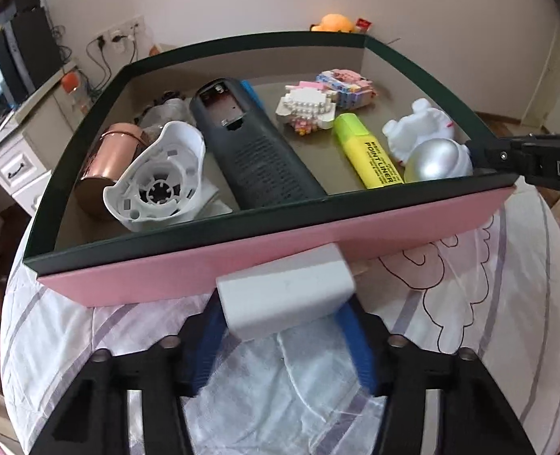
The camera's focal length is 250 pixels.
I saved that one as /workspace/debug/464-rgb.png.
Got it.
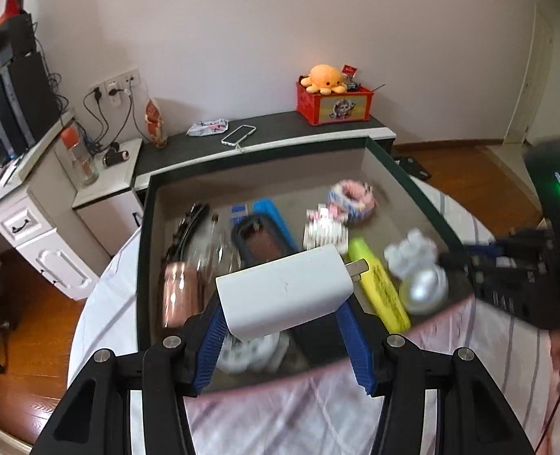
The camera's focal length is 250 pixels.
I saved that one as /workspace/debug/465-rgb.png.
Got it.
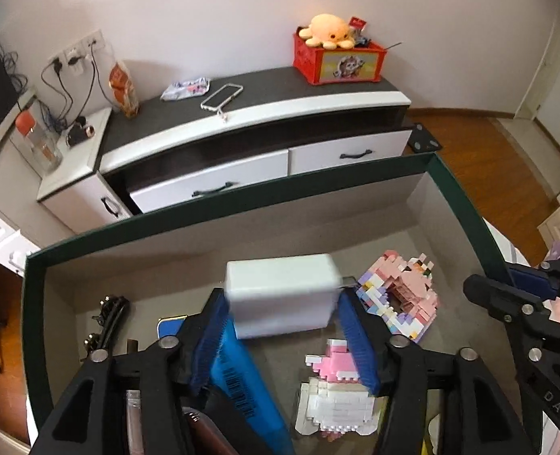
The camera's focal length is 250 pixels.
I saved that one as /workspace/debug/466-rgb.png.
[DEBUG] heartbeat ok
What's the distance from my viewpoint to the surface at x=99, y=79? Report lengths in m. 0.635
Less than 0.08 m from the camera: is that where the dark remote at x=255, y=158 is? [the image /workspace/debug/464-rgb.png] No
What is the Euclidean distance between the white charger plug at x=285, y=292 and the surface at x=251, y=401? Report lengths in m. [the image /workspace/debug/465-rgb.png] 0.135
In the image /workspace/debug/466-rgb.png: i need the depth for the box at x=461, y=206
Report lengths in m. 0.122
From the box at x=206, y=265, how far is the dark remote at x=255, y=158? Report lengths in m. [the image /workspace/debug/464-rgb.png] 0.071
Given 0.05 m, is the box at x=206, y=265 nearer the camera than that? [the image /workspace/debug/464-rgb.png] No
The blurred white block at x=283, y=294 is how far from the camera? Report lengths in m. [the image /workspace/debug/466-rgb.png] 0.099
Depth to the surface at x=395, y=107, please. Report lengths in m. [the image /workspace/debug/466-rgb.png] 0.813
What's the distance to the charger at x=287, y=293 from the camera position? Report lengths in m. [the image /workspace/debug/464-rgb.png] 0.087
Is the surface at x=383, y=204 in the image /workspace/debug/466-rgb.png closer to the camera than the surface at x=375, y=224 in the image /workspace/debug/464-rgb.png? No
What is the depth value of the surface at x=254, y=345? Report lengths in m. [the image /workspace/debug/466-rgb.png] 0.130
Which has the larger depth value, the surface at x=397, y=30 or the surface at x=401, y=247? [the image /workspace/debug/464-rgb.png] surface at x=397, y=30
